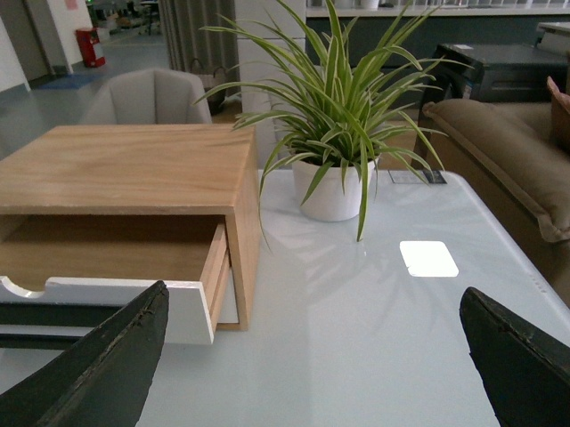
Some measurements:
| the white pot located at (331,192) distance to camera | 657 mm |
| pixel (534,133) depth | 1295 mm |
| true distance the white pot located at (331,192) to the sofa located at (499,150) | 884 mm |
